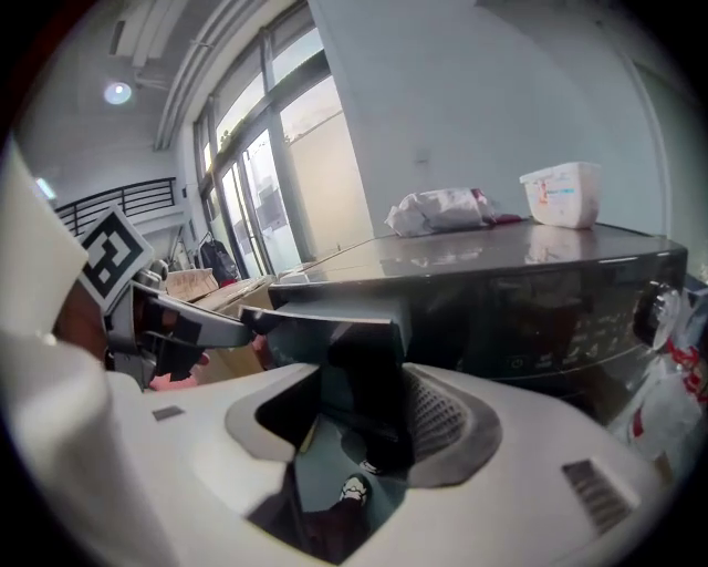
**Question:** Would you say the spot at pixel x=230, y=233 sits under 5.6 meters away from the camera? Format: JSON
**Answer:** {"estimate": true}

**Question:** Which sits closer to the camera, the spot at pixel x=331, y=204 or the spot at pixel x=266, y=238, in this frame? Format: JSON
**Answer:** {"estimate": "spot at pixel x=331, y=204"}

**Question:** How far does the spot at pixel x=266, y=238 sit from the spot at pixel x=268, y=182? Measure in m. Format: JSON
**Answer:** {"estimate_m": 0.71}

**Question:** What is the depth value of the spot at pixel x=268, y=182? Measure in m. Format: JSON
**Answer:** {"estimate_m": 1.64}

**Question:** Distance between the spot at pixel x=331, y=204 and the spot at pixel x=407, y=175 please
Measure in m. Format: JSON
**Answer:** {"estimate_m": 0.82}

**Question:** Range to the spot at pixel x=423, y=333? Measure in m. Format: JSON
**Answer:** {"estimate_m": 0.13}

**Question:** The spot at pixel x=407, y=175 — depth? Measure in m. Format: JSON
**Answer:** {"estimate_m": 0.83}

